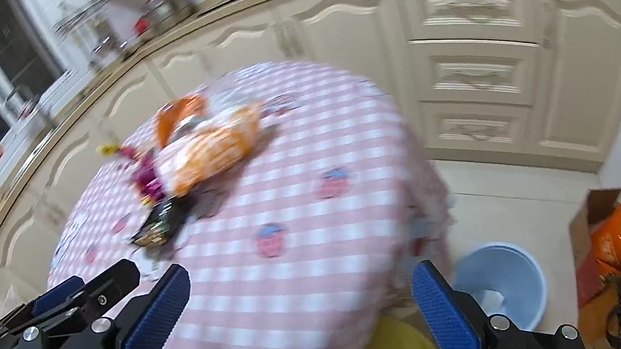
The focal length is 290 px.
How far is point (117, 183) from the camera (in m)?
0.399
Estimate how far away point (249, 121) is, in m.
0.277
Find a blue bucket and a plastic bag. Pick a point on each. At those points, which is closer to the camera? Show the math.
Blue bucket: at (506, 268), depth ~ 55.5 cm
Plastic bag: at (220, 141), depth ~ 26.4 cm
Depths: 26.4 < 55.5
Closer to the camera: plastic bag
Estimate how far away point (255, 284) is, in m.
0.191
